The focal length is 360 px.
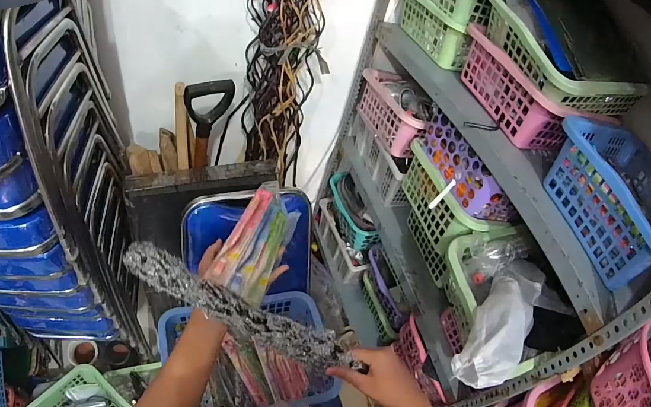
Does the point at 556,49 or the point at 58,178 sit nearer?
the point at 58,178

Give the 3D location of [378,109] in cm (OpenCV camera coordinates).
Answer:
(15.6, -27.0, 102.1)

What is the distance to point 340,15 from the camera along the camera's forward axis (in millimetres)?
974

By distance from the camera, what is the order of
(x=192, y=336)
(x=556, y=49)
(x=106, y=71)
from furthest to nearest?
(x=106, y=71)
(x=556, y=49)
(x=192, y=336)

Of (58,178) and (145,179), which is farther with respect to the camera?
(145,179)

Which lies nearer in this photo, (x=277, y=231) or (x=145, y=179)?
(x=277, y=231)

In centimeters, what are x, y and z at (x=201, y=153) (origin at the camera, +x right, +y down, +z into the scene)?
(-34.9, -14.1, 97.9)

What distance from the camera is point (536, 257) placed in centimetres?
72.1

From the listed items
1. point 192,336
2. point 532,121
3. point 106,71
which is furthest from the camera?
point 106,71

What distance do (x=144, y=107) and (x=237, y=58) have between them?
1.147 ft

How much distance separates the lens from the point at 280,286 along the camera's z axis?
1.008m

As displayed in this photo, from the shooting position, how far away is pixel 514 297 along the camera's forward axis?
582 millimetres

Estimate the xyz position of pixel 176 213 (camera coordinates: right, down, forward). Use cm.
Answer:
(-42.2, 3.1, 97.4)

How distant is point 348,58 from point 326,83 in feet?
0.424

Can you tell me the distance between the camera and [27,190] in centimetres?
39.6

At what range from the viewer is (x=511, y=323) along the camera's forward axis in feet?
1.803

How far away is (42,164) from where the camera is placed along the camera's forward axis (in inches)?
15.40

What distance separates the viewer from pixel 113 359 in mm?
1046

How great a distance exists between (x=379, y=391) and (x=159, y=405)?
0.928 ft

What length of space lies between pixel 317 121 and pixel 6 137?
1.056 metres

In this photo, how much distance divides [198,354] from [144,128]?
2.954ft

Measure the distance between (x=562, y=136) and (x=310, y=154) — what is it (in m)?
0.912

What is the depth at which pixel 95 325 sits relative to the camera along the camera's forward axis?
33.21 inches
